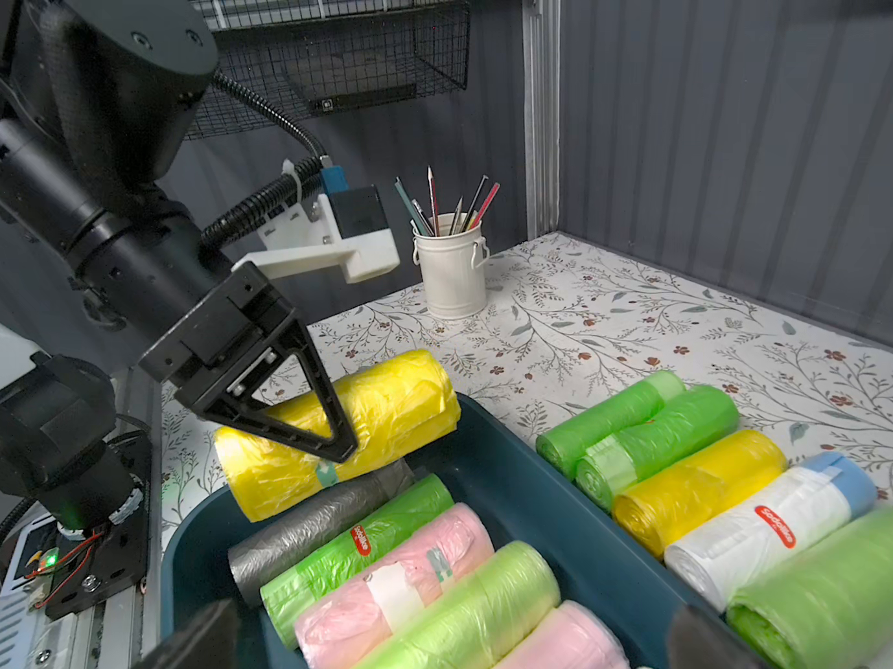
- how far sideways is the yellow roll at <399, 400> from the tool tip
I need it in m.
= left by 0.035
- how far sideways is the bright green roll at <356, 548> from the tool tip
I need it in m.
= left by 0.072
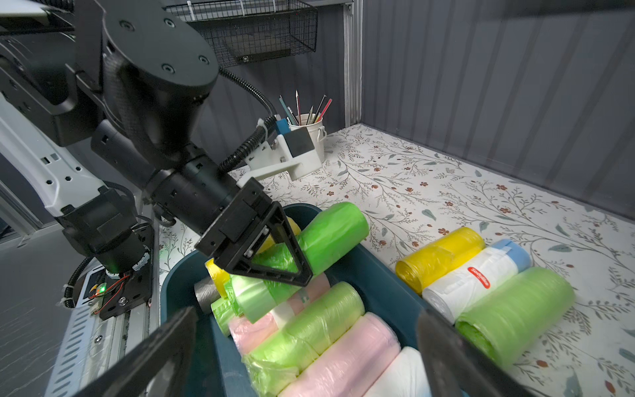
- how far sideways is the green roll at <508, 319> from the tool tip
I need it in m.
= right by 0.209
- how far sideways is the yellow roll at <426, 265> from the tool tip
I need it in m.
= right by 0.160
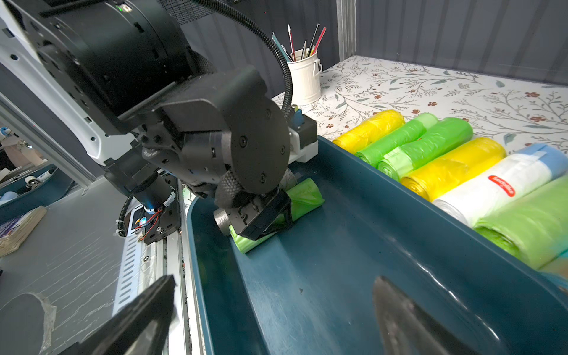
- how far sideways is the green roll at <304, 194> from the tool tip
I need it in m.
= right by 0.042
